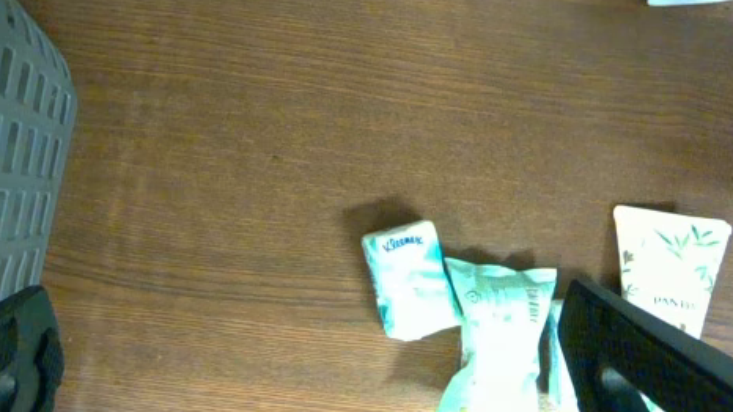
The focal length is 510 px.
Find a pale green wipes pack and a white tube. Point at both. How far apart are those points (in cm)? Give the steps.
Pale green wipes pack: at (504, 296), depth: about 35.3 cm
White tube: at (672, 246), depth: about 38.5 cm
Gap in the image plane: about 14.4 cm
Depth gap = 38.5 - 35.3 = 3.2 cm
Distance = sqrt(gap in the image plane^2 + depth gap^2) = sqrt(14.4^2 + 3.2^2) = 14.8 cm
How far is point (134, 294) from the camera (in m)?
0.375
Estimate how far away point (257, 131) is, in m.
0.401
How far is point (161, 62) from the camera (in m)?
0.406
